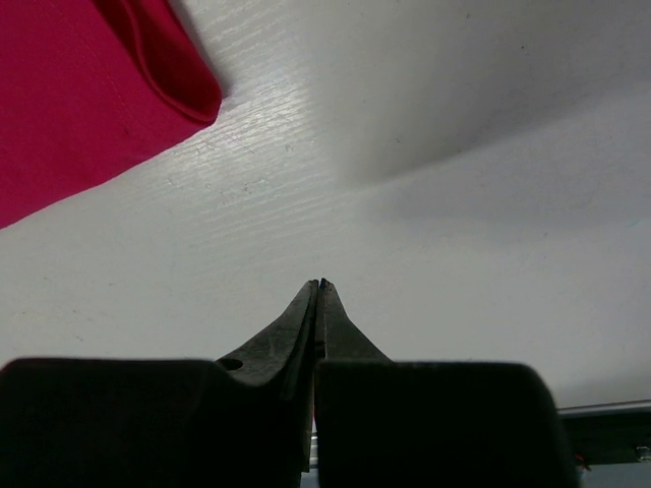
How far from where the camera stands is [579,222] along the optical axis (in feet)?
0.578

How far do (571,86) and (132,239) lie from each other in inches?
8.06

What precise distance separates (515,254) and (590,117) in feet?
0.231

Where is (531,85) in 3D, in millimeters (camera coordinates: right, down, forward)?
(69, -55, 139)

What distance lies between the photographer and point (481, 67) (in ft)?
0.446

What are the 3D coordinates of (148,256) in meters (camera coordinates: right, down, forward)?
(-0.099, 0.008, 0.213)

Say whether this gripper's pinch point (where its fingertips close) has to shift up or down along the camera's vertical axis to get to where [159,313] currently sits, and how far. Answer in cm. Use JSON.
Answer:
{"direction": "down", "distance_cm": 2.6}

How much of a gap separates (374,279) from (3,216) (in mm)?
185

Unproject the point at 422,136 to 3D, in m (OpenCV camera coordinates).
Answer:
(0.034, -0.041, 0.155)

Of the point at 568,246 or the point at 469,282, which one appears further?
the point at 469,282

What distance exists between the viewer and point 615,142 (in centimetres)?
15.0

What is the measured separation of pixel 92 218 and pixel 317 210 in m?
0.114

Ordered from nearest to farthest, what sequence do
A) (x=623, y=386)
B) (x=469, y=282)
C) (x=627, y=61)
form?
(x=627, y=61)
(x=469, y=282)
(x=623, y=386)

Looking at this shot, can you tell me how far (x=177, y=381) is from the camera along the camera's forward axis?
33mm

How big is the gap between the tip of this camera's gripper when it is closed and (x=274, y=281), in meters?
0.074

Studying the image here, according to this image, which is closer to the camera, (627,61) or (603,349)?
(627,61)

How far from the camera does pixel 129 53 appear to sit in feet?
0.403

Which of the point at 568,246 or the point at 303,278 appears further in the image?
the point at 303,278

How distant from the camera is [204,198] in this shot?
0.184 m

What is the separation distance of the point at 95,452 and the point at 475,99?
149mm

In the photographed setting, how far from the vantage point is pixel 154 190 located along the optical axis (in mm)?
183

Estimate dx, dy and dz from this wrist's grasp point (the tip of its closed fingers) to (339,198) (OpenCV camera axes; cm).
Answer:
(0.8, -3.8, 2.9)

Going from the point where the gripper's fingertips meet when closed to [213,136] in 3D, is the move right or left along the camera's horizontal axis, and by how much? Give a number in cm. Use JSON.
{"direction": "left", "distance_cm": 4.4}

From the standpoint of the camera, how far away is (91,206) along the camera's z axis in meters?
0.192

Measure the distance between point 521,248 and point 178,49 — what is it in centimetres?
16.6

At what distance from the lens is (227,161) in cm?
16.9

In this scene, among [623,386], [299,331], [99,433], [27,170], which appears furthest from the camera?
[623,386]
